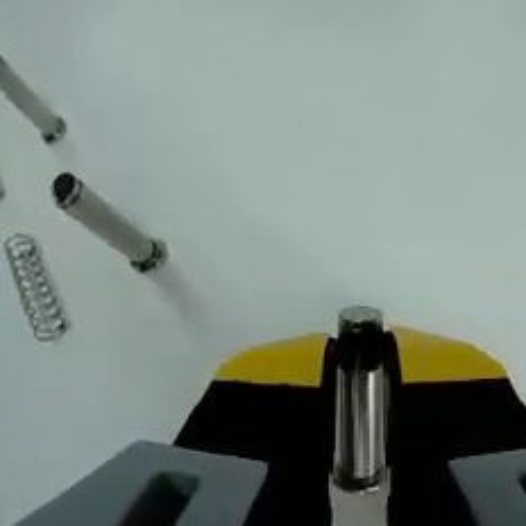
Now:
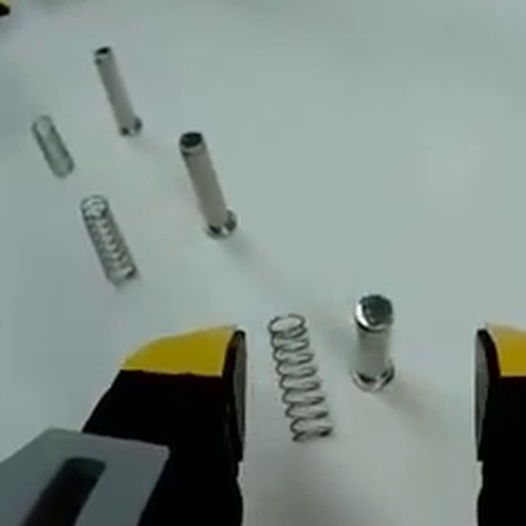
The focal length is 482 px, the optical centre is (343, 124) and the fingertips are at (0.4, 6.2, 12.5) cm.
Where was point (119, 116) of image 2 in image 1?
[37, 122]
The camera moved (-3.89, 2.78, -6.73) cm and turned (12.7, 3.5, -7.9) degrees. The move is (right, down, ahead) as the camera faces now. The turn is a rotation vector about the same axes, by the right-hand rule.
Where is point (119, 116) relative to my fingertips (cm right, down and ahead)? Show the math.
In image 1: (37, 122)
Lens distortion: too large to triangulate
Depth by eye ≈ 27.5 cm
Right of the camera ≈ -13.9 cm
Down from the camera ≈ -0.5 cm
From the fingertips = (right, down, depth) − fingertips = (-13.9, -0.5, 27.5) − (0.4, 6.2, 12.5) = (-14.3, -6.7, 15.0) cm
Would closing now pinch that exact spot? no
